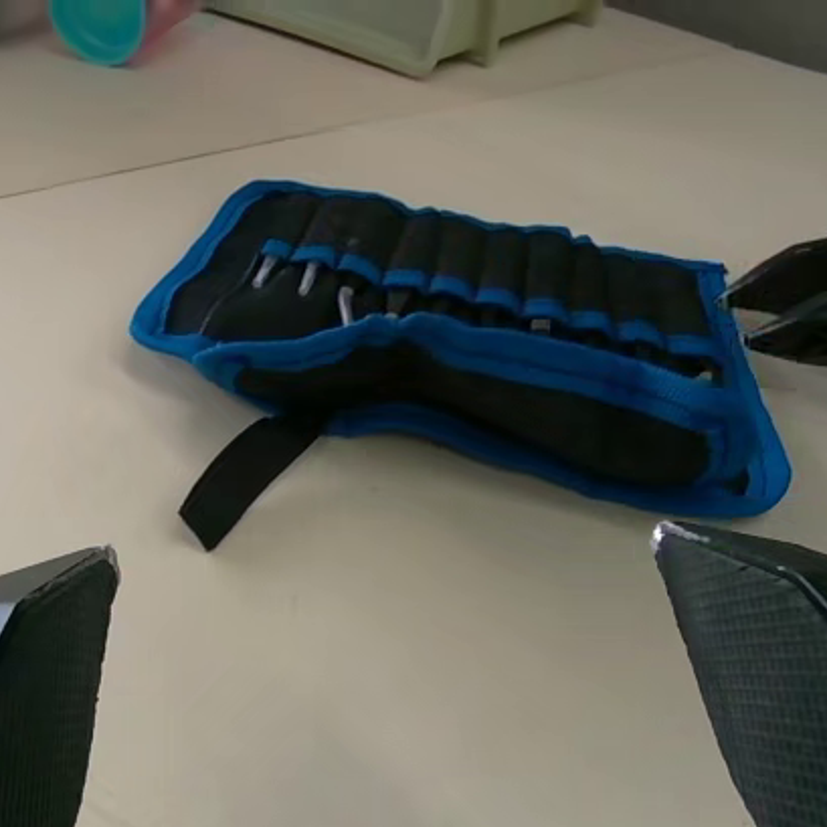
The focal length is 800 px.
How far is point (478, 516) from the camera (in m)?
0.229
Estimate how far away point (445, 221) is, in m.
0.314
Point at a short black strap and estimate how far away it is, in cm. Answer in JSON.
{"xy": [267, 445], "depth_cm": 22.9}
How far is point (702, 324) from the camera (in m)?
0.278
